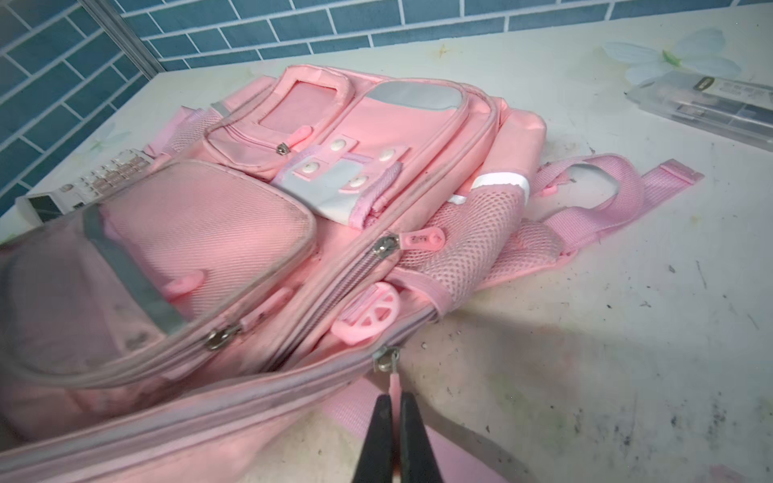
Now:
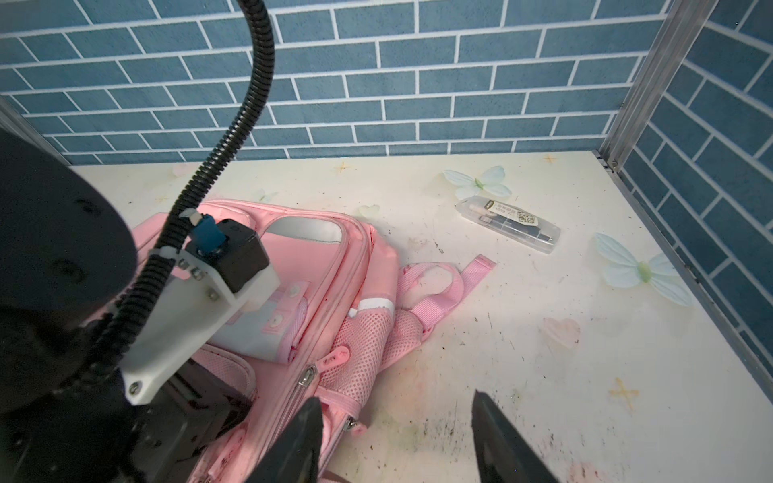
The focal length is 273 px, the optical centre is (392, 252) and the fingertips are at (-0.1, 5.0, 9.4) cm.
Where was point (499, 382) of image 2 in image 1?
[724, 380]
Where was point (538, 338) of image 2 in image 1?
out of view
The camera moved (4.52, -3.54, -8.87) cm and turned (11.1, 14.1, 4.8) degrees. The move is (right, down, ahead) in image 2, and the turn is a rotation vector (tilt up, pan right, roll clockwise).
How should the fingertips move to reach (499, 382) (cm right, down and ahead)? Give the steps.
Match in image 1: (724, 380)
Lens distortion: small
With the camera's turn undone = (724, 380) rotated by (-11.1, -14.1, -4.8) degrees = (623, 389)
Disparity in x = 623 - 499 = 124 px
Pixels from centre = 623 - 392 = 231 px
Depth = (focal length · move right - pixels from centre · move ahead) / disparity = (273 · 4.52 - 231 · (-8.87)) / 124 = (1233.96 - (-2048.97)) / 124 = 3282.93 / 124 = 26.5 cm
Right of the camera ≈ 10.3 cm
Down from the camera ≈ 11.8 cm
Offset = (right, down, depth) - fingertips = (10.3, 11.8, 26.5) - (-0.1, 5.0, 9.4) = (10.4, 6.8, 17.1) cm
Between the fingers? no
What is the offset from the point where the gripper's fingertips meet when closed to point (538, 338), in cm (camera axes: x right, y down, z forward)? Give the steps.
Match in image 1: out of view, so can't triangulate
Estimated depth ≈ 28.8 cm
Right of the camera ≈ 15.3 cm
Down from the camera ≈ 8.5 cm
Offset = (right, down, depth) - fingertips = (15.3, 8.5, 28.8) - (-0.1, 5.0, 9.4) = (15.4, 3.5, 19.4) cm
Between the fingers? no
